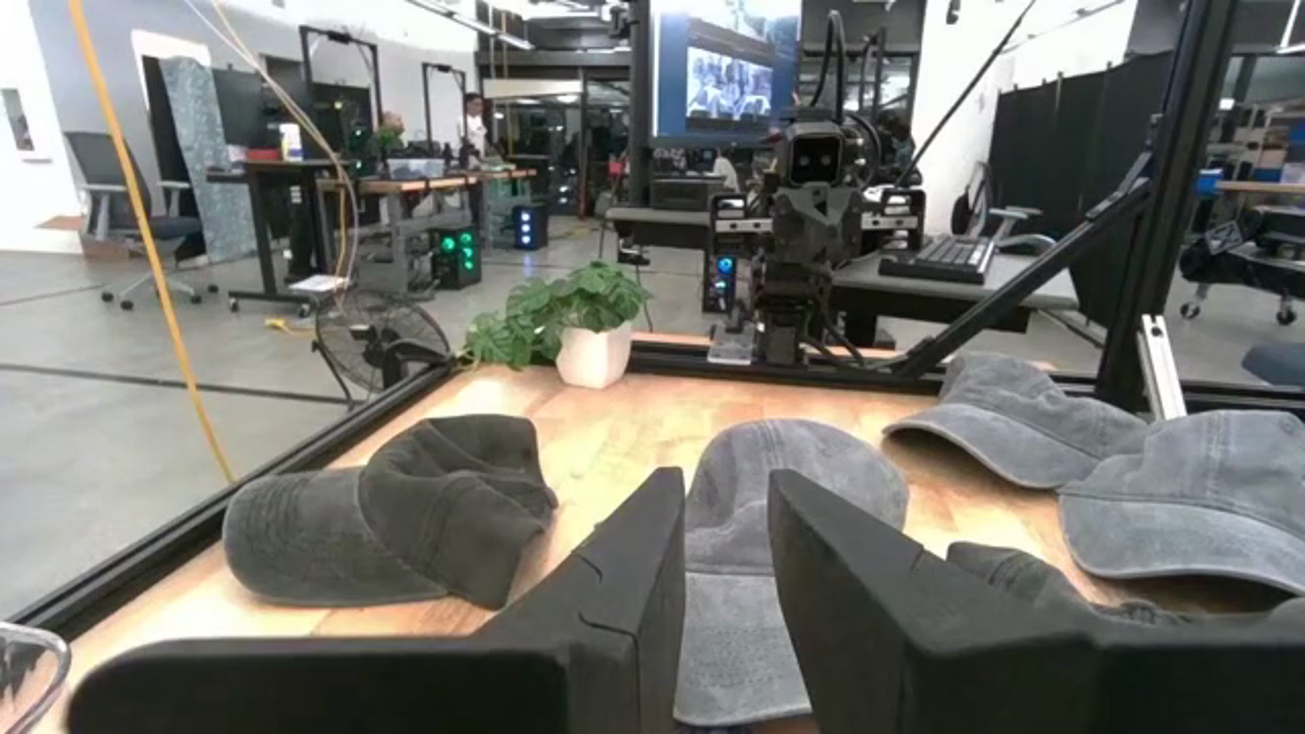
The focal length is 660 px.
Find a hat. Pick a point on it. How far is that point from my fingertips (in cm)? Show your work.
Where the fingertips would meet: pixel (719, 490), depth ≈ 11.0 cm
Hat: pixel (404, 529), depth ≈ 38.4 cm
Forward = object depth - fingertip depth = 38.4 - 11.0 = 27.4 cm
Right of the fingertips ≈ -15.8 cm
Down from the fingertips ≈ 7.1 cm
Straight-line distance = √(forward² + right² + down²) = √(27.4² + (-15.8)² + 7.1²) = 32.4 cm
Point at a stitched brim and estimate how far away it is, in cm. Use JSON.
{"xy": [1030, 459], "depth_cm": 52.1}
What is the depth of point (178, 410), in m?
2.905
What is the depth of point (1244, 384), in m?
0.739
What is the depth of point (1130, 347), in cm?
68.8
